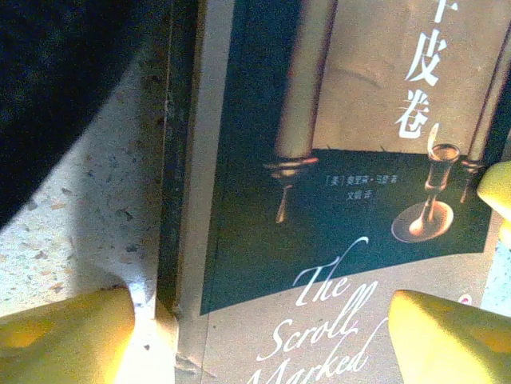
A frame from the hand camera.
Estimate how much forward motion is left before the fingertips draw even with the book.
Answer: about 2.0 centimetres
Which way, and how far, should the hand shift sideways to be centered on the book?
Answer: right 2.4 centimetres
Looking at the wrist camera feed, what's the up/down separation between the book and the gripper's pointing line?
Answer: up 5.0 centimetres
